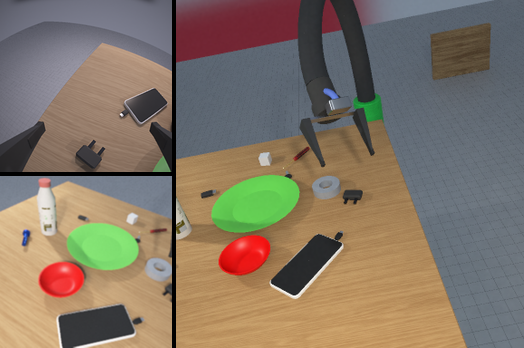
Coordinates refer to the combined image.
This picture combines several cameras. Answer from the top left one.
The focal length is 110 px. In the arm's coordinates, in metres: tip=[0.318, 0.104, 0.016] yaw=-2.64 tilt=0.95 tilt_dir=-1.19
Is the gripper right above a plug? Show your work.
Plug: pixel (90, 155)
Where the gripper would land if lowered vertically: (88, 148)
Gap right in the image ≈ 0.003 m
Gap up in the image ≈ -0.013 m
Image right, in the arm's axes = (cos(yaw), sin(yaw)) = (cos(-2.64), sin(-2.64)) = (-0.877, -0.481)
Image up, in the arm's axes = (-sin(yaw), cos(yaw)) = (0.481, -0.877)
Move = gap right × image right + gap up × image up = 0.003 × (-0.877, -0.481) + (-0.013) × (0.481, -0.877) = (-0.009, 0.010) m
Target = tip + move = (0.318, 0.104) + (-0.009, 0.010) = (0.309, 0.114) m
Distance to move = √((-0.009)² + 0.010²) = 0.013 m
Lined up (within 0.02 m)? 0.013 < 0.02, so yes
